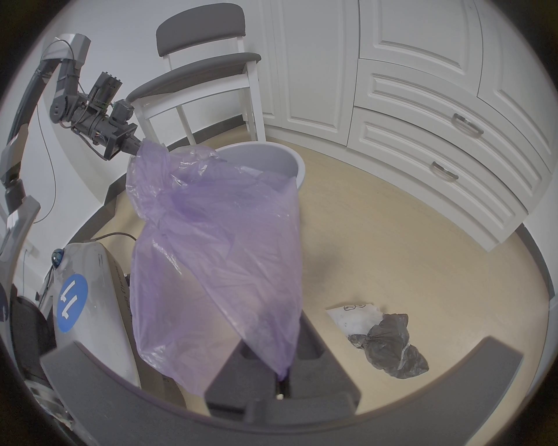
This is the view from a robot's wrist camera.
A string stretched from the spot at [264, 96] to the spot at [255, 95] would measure 51.5 centimeters.
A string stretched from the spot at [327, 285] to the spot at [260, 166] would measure 31.3 centimeters.
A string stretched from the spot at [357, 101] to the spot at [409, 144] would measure 24.2 centimeters.
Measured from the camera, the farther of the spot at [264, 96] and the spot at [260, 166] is the spot at [264, 96].
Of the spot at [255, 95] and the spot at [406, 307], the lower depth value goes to the spot at [406, 307].
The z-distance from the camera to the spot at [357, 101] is 42.4 centimeters.
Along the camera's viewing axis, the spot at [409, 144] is 38.8 centimeters out.
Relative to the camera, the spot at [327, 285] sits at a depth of 32.9 centimeters.
